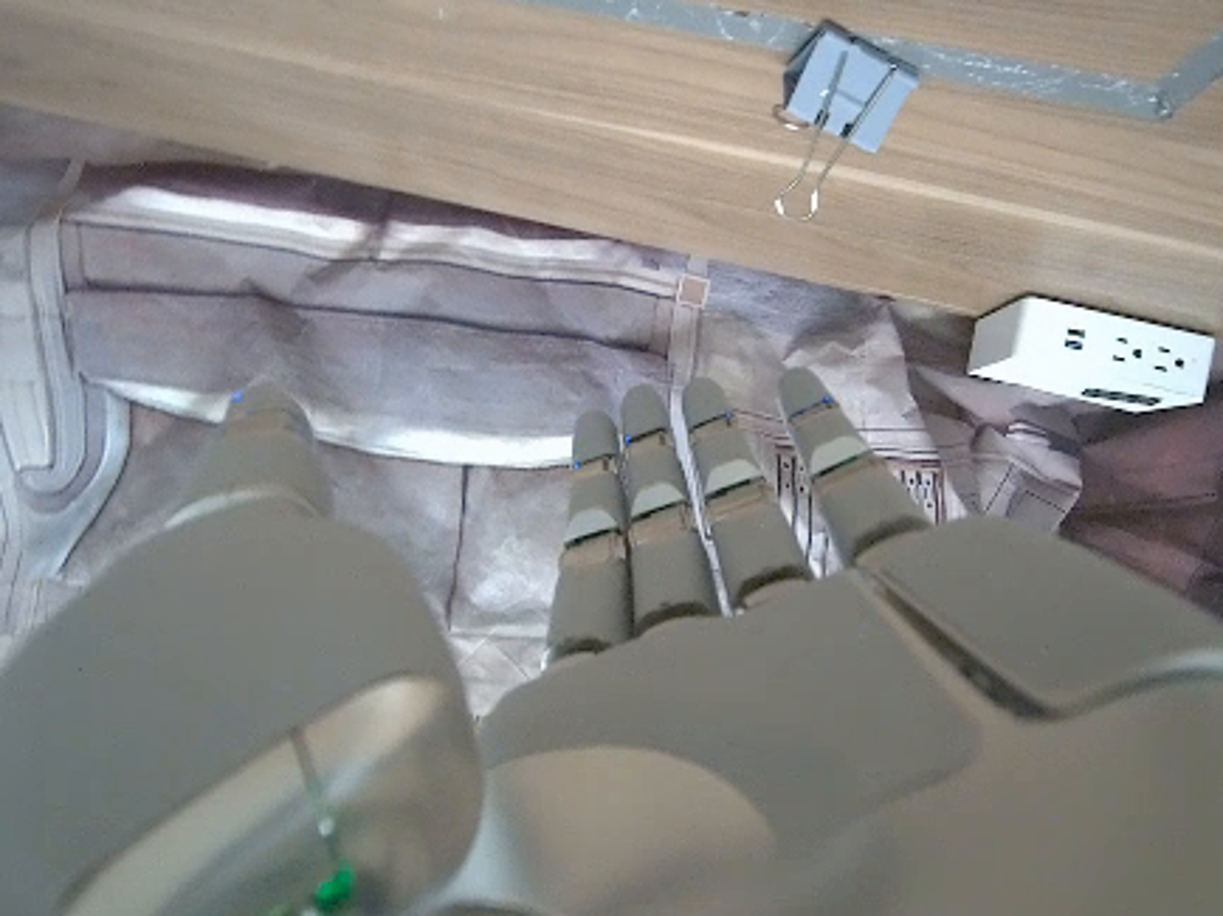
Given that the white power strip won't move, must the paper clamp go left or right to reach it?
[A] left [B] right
[B] right
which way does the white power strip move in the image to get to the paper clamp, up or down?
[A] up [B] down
[A] up
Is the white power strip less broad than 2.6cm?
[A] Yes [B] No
[B] No
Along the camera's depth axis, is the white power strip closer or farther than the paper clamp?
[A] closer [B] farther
[B] farther
